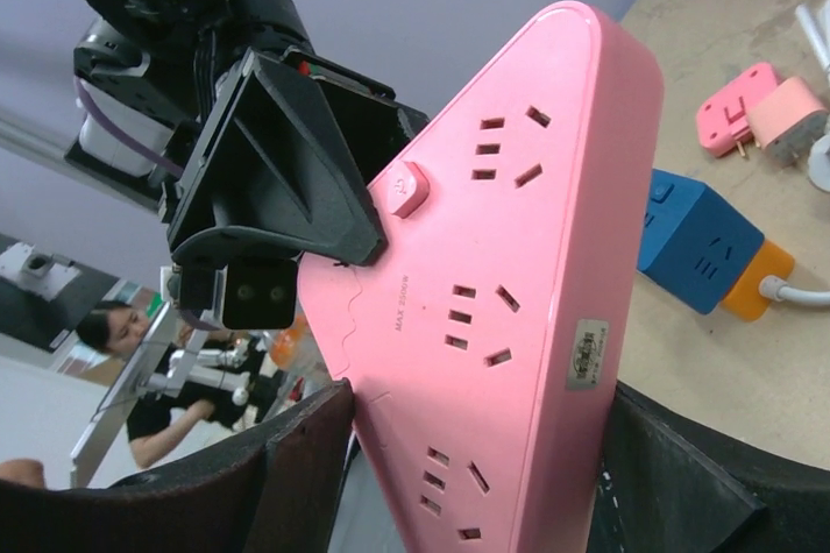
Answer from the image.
**Question:** Taking the plug seen at (x=787, y=117) as the reference, is the pink triangular power strip seen at (x=468, y=332) closer or farther from the camera's point of view?
A) closer
B) farther
**Answer:** A

**Question:** For moving the pink triangular power strip seen at (x=468, y=332) to the blue cube socket seen at (x=701, y=241), state the direction in the image: up or down.
A) down
B) up
**Answer:** B

**Question:** Toward the blue cube socket seen at (x=701, y=241): does the pink triangular power strip seen at (x=468, y=332) go closer to the camera or farther from the camera?
A) closer
B) farther
**Answer:** B

**Question:** Which direction in the image should the blue cube socket seen at (x=701, y=241) move to be in line with the gripper? Choose right or left.
A) left
B) right
**Answer:** A

**Question:** Can you tell if the plug seen at (x=787, y=117) is to the left of your hand?
A) Yes
B) No
**Answer:** B

**Question:** Relative to the photo, should the pink triangular power strip seen at (x=468, y=332) be pushed down or up so it arrives at the plug seen at (x=787, y=117)?
A) down
B) up
**Answer:** B

